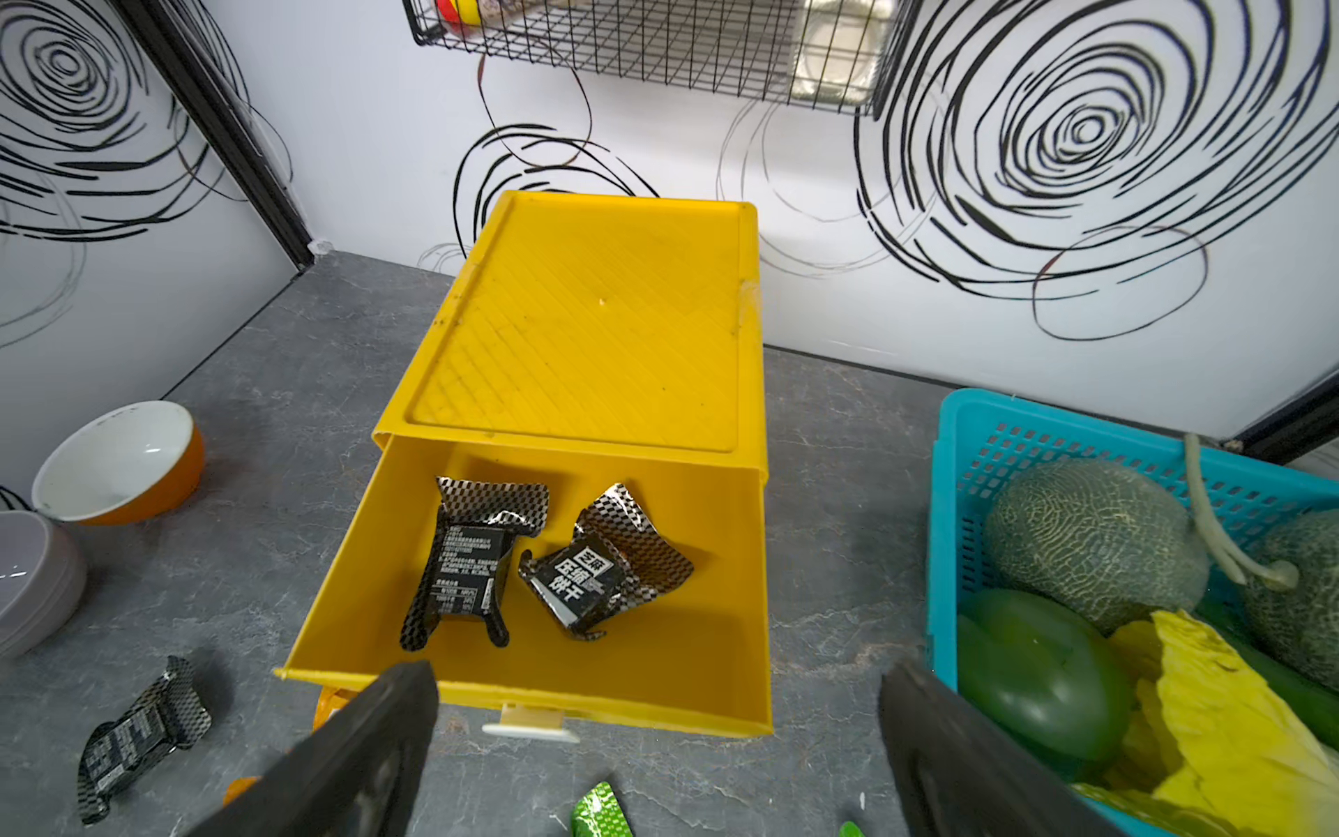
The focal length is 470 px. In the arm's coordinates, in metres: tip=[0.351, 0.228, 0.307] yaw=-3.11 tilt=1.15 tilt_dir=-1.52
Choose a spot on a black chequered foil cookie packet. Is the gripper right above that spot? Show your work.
Black chequered foil cookie packet: pixel (616, 568)
Going straight down, the gripper lands at: (676, 784)
Error right in the image ≈ -0.028 m
Error up in the image ≈ 0.073 m
Image right, in the arm's axes = (cos(yaw), sin(yaw)) = (cos(-3.11), sin(-3.11)) = (-1.000, -0.032)
Image up, in the arm's axes = (-sin(yaw), cos(yaw)) = (0.032, -1.000)
Move = error right * image right + error up * image up = -0.028 * (-1.000, -0.032) + 0.073 * (0.032, -1.000) = (0.030, -0.072) m
New position = tip + move = (0.351, 0.228) + (0.030, -0.072) = (0.381, 0.156) m
Length of the move = sqrt(0.030^2 + (-0.072)^2) = 0.078 m
Lined up (within 0.02 m)? 0.078 >= 0.02, so no
